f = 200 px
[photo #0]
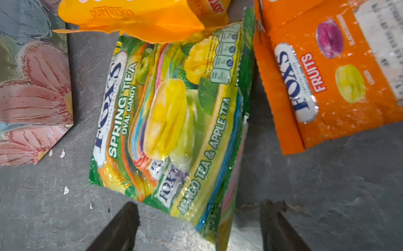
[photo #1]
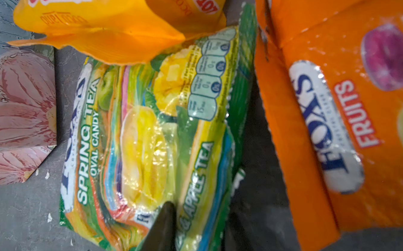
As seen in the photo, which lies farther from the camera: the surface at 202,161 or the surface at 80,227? The surface at 80,227.
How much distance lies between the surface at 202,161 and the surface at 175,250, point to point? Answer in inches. 1.3 inches.
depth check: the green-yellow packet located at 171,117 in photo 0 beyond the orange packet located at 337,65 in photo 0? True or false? True.
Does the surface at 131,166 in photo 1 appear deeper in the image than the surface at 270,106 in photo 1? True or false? True.
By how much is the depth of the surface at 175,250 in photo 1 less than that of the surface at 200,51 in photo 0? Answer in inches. 1.7 inches.
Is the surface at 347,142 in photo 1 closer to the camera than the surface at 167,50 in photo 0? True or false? True.
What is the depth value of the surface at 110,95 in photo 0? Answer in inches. 6.8 inches.
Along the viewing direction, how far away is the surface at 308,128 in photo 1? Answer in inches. 3.0 inches.
